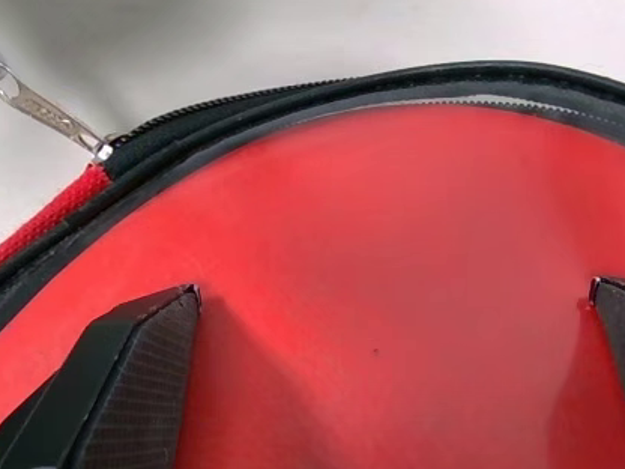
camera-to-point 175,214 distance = 11.8cm.
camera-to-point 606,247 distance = 10.5cm.
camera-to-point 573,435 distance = 8.9cm.
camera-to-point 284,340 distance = 10.2cm.
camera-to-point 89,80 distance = 17.1cm.
